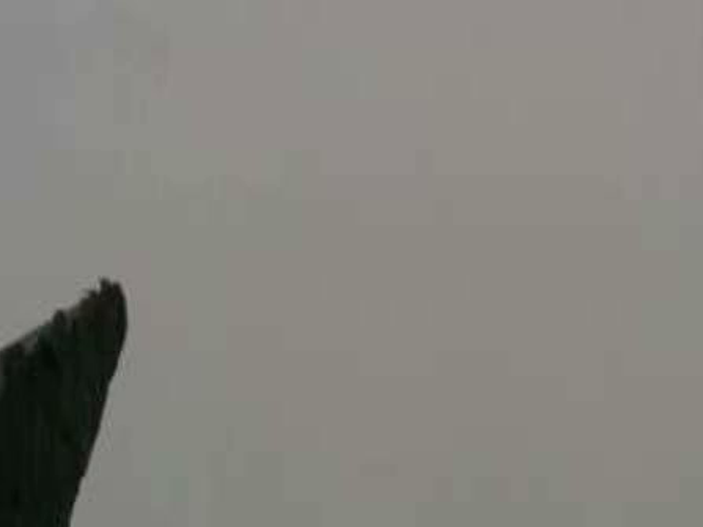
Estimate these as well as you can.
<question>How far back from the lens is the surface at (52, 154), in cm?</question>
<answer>72.0 cm</answer>
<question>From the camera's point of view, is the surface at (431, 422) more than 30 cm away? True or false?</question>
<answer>true</answer>
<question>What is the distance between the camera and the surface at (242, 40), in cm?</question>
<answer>67.0 cm</answer>
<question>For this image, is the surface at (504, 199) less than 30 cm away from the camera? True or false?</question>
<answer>false</answer>
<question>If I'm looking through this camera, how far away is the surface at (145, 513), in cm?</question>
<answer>70.9 cm</answer>
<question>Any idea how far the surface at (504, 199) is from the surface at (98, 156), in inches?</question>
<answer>14.4 in</answer>
